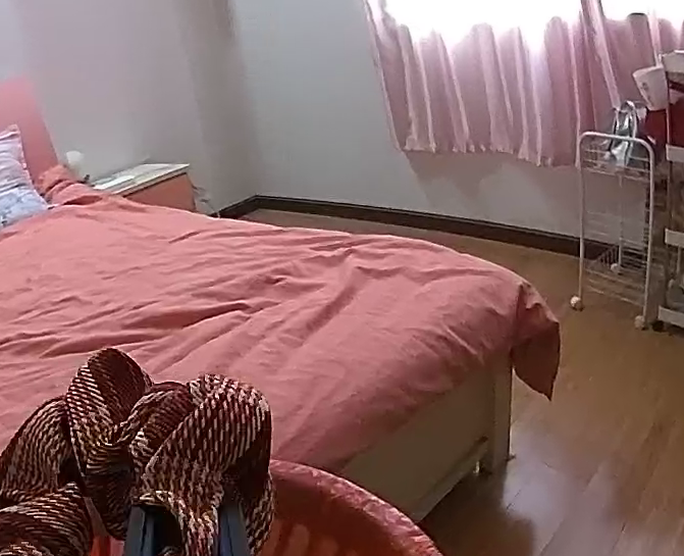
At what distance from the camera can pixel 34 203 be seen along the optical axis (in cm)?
208.4

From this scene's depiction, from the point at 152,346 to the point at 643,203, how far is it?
5.713 ft

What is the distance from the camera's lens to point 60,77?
2.452 m

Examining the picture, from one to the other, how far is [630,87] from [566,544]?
149.0cm

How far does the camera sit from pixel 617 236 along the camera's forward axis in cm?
213.3

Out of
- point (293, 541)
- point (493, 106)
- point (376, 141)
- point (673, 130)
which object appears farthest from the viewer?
point (376, 141)

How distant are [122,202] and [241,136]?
4.477ft

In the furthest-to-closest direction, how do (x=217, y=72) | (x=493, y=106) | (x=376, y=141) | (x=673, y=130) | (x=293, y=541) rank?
(x=217, y=72)
(x=376, y=141)
(x=493, y=106)
(x=673, y=130)
(x=293, y=541)

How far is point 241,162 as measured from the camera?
329.7cm

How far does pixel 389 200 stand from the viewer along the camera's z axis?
286.2cm

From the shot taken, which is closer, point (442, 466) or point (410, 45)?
point (442, 466)

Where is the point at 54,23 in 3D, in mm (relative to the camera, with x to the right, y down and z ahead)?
(-1174, -1156, 2394)

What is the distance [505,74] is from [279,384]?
5.847ft

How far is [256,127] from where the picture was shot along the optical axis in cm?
317.5

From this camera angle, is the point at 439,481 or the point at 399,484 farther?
the point at 439,481

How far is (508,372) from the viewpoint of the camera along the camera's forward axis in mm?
1266

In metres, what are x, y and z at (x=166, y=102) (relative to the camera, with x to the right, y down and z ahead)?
(-0.810, -0.869, 2.902)

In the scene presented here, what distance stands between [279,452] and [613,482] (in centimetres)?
86.9

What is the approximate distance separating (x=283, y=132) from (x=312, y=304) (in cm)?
217.2

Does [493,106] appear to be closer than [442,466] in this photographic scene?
No

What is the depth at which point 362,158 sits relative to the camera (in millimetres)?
2873

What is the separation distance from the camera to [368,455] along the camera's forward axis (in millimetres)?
922

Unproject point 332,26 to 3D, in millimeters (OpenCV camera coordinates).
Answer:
(6, -1128, 2683)
